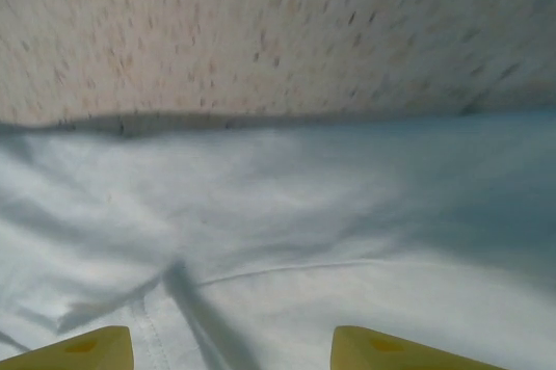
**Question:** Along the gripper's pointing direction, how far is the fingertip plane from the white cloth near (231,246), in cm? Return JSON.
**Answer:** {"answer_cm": 7.2}

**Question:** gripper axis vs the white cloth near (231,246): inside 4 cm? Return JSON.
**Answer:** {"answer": true}

